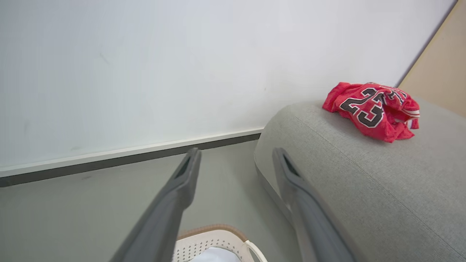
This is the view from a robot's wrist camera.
(1) how long the red jersey is? Answer in cm. Answer in JSON.
Solution: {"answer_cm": 22.7}
(2) I'm wondering whether the red jersey is less wide than 21 cm. Answer in JSON.
Solution: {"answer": true}
(3) For this image, determine the depth of the red jersey. Answer in cm. Answer in JSON.
Solution: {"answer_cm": 37.0}
